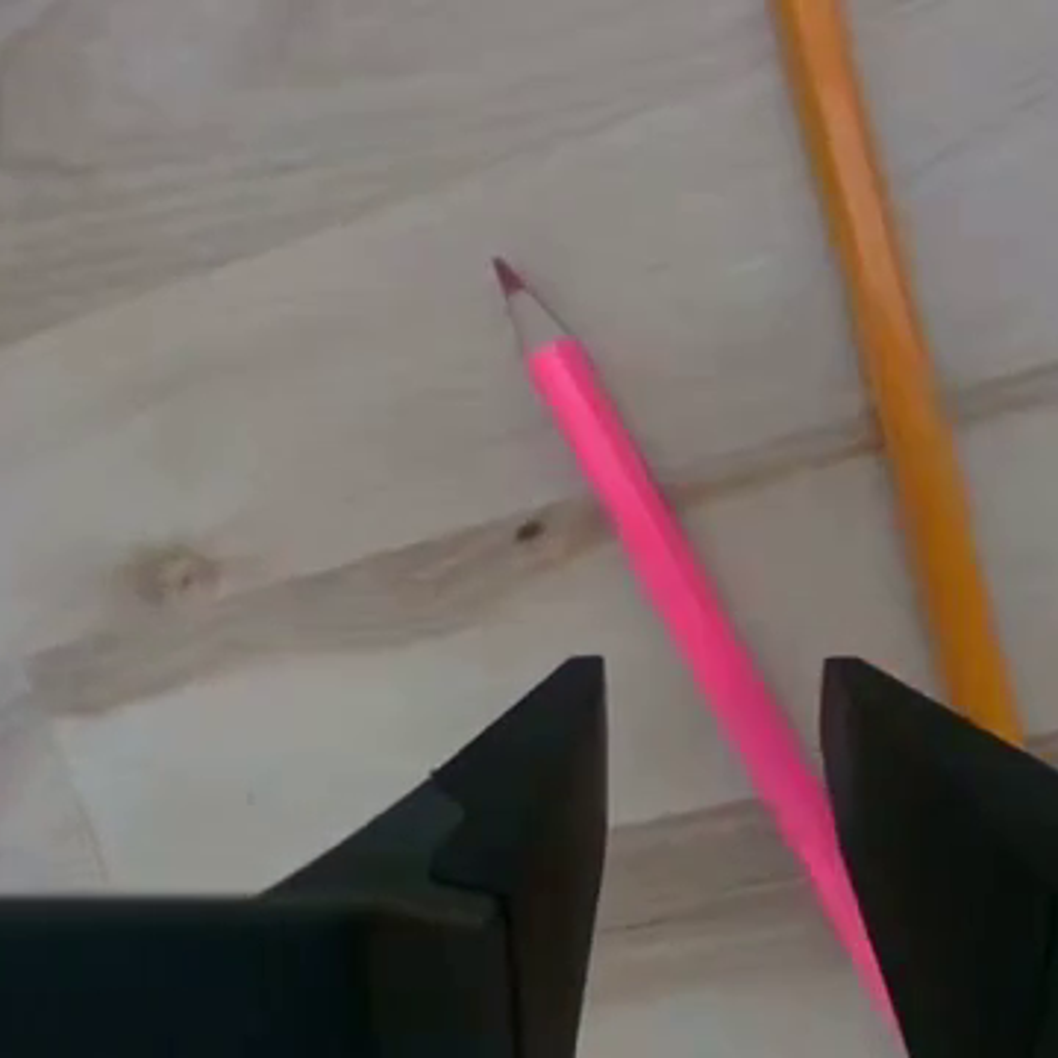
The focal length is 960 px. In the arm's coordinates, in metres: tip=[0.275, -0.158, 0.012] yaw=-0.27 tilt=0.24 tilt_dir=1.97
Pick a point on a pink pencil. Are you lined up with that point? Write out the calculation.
Pink pencil: pixel (677, 589)
Where the gripper would land: (728, 651)
Gap right in the image ≈ -0.007 m
Gap up in the image ≈ 0.008 m
Image right, in the arm's axes = (cos(yaw), sin(yaw)) = (cos(-0.27), sin(-0.27)) = (0.964, -0.267)
Image up, in the arm's axes = (-sin(yaw), cos(yaw)) = (0.267, 0.964)
Move = gap right × image right + gap up × image up = -0.007 × (0.964, -0.267) + 0.008 × (0.267, 0.964) = (-0.005, 0.010) m
Goal = tip + move = (0.275, -0.158) + (-0.005, 0.010) = (0.270, -0.148) m
Distance to move = √((-0.005)² + 0.010²) = 0.011 m
Lined up (within 0.02 m)? 0.011 < 0.02, so yes
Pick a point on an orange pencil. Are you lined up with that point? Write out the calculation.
Orange pencil: pixel (921, 442)
Where the gripper would land: (728, 651)
Gap right in the image ≈ 0.024 m
Gap up in the image ≈ 0.029 m
Image right, in the arm's axes = (cos(yaw), sin(yaw)) = (cos(-0.27), sin(-0.27)) = (0.964, -0.267)
Image up, in the arm's axes = (-sin(yaw), cos(yaw)) = (0.267, 0.964)
Move = gap right × image right + gap up × image up = 0.024 × (0.964, -0.267) + 0.029 × (0.267, 0.964) = (0.031, 0.022) m
Goal = tip + move = (0.275, -0.158) + (0.031, 0.022) = (0.306, -0.136) m
Distance to move = √(0.031² + 0.022²) = 0.038 m
Lined up (within 0.02 m)? 0.038 ≥ 0.02, so no
